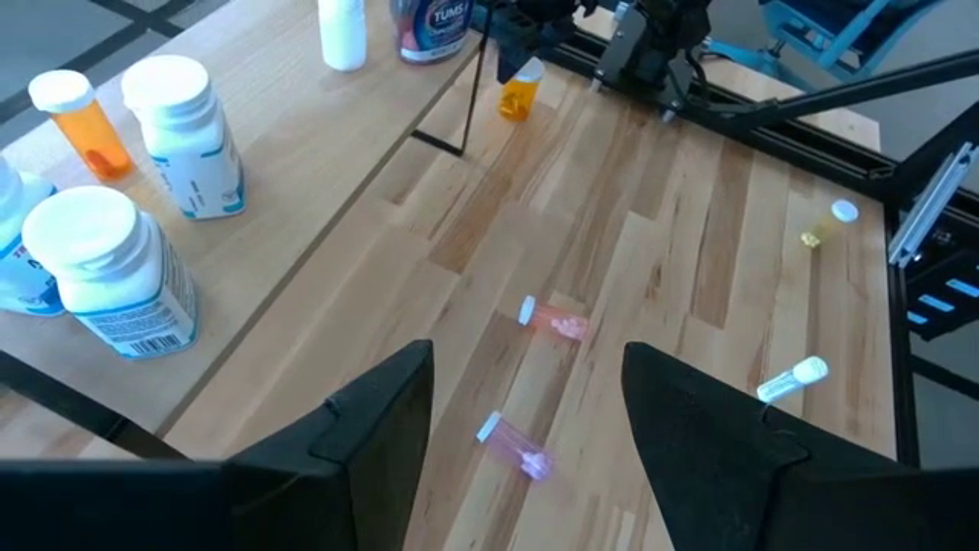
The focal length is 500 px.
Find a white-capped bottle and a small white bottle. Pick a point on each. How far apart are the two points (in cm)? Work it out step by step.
White-capped bottle: at (28, 290), depth ≈ 23.9 cm
Small white bottle: at (172, 100), depth ≈ 24.2 cm
Difference across the image ≈ 11.6 cm
Depth difference = 24.2 − 23.9 = 0.3 cm
Straight-line distance = √(difference across the image² + depth difference²) = √(11.6² + 0.3²) = 11.6 cm
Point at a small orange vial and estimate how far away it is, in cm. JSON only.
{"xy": [58, 89], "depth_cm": 25.9}
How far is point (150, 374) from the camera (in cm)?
25.3
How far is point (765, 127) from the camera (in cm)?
67.3
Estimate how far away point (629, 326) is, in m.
0.494
